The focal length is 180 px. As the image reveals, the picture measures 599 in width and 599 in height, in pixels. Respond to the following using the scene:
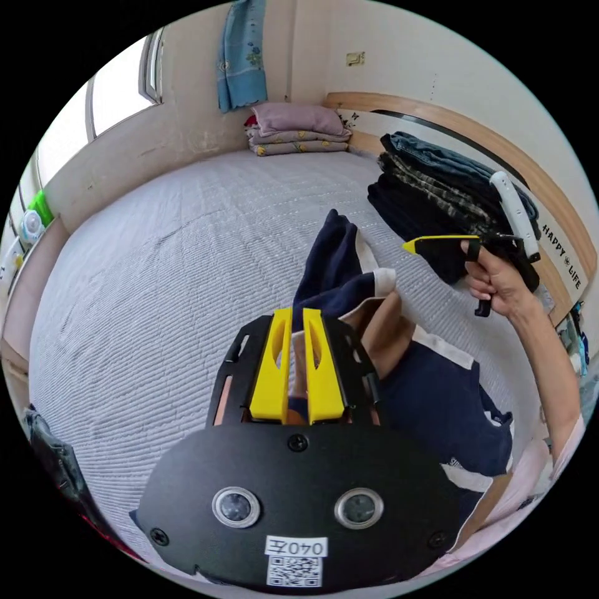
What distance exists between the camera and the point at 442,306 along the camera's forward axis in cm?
30.3

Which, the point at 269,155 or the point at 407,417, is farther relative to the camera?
the point at 269,155

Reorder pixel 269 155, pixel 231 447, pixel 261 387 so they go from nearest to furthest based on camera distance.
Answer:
pixel 231 447
pixel 261 387
pixel 269 155

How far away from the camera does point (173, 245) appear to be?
0.372 metres

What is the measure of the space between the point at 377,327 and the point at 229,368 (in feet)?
0.659

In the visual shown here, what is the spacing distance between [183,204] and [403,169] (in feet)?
2.402

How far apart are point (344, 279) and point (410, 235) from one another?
27.7cm

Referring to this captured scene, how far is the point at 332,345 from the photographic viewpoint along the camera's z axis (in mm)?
90

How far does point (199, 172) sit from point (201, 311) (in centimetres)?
97.5

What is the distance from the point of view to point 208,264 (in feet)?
1.104

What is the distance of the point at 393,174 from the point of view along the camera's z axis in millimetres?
365

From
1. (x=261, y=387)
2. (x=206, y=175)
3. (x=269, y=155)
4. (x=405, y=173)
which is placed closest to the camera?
(x=261, y=387)

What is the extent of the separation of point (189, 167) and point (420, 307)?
1.486 m

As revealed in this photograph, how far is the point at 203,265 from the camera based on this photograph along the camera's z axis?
0.333m

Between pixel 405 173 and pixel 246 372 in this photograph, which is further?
pixel 405 173

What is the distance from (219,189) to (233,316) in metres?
0.578

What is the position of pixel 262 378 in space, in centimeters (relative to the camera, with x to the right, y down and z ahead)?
(-1.8, 3.3, 7.3)

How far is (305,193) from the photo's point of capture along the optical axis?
0.527 m

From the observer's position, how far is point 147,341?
0.234m

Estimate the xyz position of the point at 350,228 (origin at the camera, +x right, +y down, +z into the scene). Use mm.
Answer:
(101, -164, 350)

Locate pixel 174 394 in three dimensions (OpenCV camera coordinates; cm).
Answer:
(-19.1, 13.4, 19.7)

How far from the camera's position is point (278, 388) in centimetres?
6.9

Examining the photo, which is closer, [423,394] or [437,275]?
[423,394]
